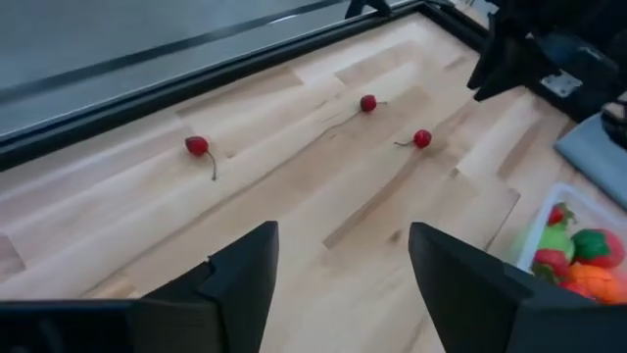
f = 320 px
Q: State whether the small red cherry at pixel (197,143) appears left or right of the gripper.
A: left
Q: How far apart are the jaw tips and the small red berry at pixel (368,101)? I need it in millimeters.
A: roughly 353 millimeters
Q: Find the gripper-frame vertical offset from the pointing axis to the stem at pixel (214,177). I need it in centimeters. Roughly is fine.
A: 5 centimeters down
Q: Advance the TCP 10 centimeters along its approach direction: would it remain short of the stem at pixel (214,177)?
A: yep
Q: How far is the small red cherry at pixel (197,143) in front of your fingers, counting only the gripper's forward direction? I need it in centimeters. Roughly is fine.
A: roughly 22 centimeters
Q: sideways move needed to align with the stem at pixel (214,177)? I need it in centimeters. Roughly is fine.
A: 11 centimeters left
